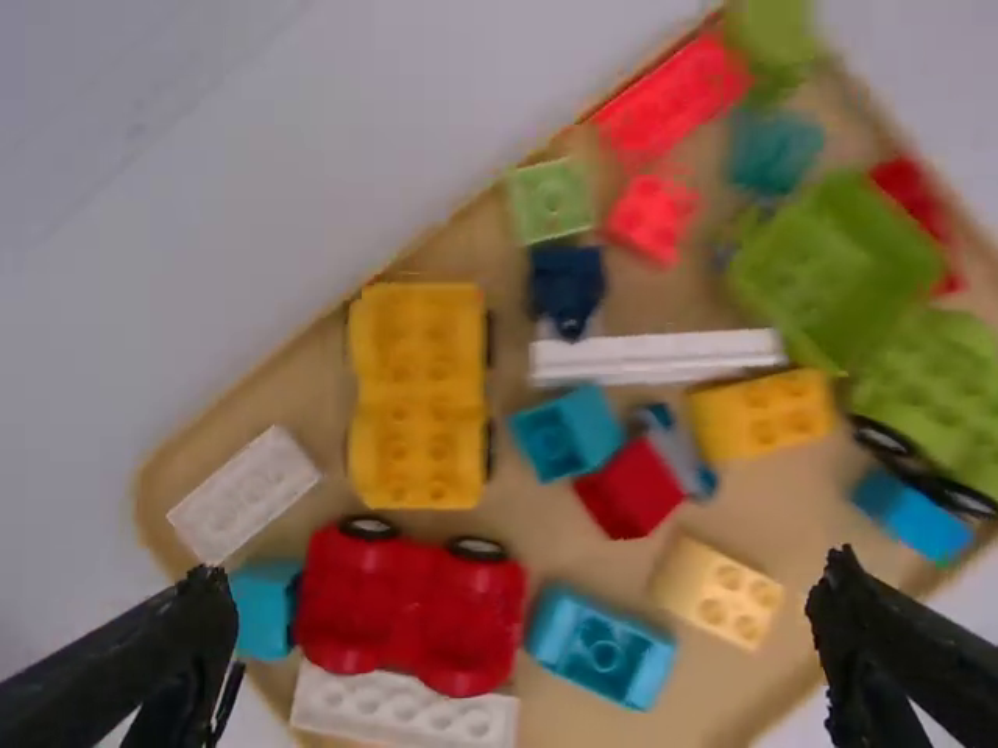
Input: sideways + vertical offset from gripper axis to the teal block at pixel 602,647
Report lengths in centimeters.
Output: right: 3.9; down: 14.8
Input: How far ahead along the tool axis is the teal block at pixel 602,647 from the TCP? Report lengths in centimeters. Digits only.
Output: 11.6
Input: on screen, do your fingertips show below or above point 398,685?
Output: above
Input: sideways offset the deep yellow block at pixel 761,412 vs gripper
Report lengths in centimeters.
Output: right: 10.9
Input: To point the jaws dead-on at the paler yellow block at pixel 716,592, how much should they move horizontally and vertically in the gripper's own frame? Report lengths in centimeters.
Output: right: 8.9; down: 12.8
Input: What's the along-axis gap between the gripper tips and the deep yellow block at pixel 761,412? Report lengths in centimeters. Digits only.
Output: 16.4
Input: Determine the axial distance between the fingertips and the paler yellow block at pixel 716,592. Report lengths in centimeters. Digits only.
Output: 12.7
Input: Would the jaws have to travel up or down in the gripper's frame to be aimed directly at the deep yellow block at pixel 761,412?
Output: down
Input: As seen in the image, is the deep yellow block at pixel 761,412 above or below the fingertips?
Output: above
